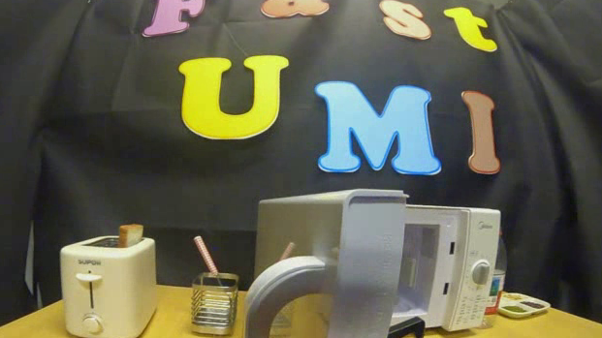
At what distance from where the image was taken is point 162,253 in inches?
29.82

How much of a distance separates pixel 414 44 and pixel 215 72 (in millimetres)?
658

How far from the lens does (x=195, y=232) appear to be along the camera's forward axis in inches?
30.66

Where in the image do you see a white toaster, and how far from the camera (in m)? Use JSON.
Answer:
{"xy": [107, 288], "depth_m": 0.354}

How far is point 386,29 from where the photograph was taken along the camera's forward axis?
968mm

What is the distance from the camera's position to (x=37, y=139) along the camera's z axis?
0.723 meters

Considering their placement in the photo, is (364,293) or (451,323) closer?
(364,293)

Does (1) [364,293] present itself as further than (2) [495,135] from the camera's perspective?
No

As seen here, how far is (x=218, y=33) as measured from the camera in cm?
93.3

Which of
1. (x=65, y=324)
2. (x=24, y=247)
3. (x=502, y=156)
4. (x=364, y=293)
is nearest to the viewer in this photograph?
(x=364, y=293)

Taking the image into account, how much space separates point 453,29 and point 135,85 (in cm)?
114.7

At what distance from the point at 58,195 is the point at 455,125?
3.952ft

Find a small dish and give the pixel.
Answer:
(524, 307)

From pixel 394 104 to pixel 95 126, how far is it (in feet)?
2.843

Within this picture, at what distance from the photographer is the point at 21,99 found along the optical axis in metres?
0.650

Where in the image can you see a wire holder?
(214, 305)

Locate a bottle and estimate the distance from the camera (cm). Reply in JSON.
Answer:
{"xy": [499, 271], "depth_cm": 48.3}

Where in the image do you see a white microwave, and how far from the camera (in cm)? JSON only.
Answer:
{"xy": [452, 271], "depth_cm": 47.0}

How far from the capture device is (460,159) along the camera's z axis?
865mm

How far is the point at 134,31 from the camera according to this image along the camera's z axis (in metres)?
0.917

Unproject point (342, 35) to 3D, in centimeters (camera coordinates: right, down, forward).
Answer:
(15.3, -50.0, 94.5)

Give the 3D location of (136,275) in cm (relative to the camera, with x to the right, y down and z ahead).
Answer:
(-24.3, 17.8, 40.0)
